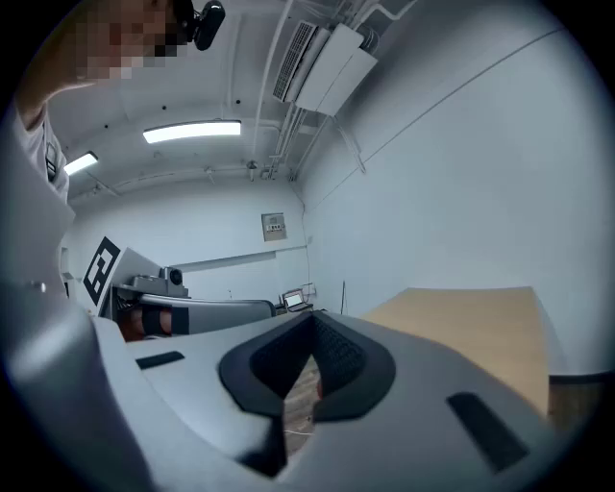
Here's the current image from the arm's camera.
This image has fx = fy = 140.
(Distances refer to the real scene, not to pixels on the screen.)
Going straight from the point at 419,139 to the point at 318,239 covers 207 centimetres.
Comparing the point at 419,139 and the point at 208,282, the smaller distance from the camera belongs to the point at 419,139.
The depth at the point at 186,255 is 215 centimetres.
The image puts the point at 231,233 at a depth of 249 centimetres.
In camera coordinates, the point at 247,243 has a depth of 257 centimetres.
